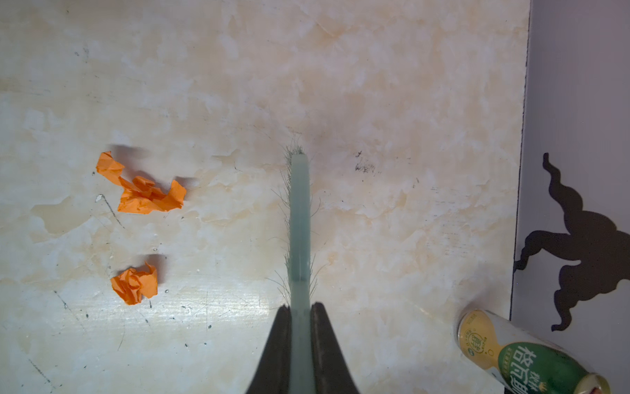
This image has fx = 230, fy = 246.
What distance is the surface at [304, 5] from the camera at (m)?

Depth: 0.253 m.

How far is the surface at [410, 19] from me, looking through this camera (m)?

Looks like 0.298 m.

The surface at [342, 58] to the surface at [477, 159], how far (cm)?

I get 23.1 cm.

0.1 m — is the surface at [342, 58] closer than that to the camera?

no

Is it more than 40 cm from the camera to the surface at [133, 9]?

no

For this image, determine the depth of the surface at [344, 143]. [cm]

Depth: 27.5 cm.

